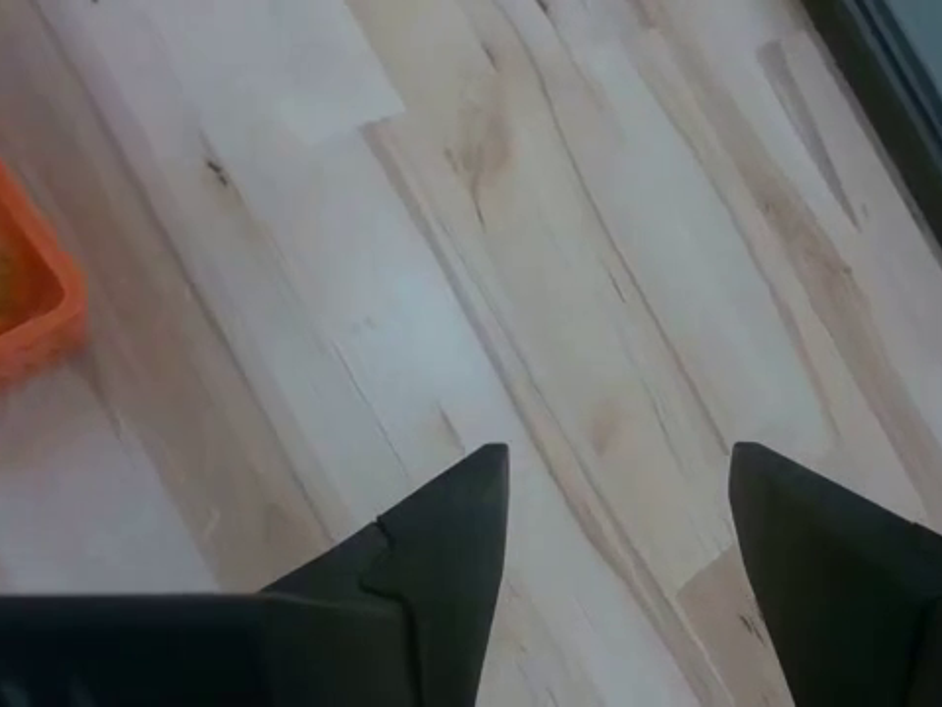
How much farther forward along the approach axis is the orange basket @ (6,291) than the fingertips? 50 millimetres more.
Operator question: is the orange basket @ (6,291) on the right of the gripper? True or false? False.
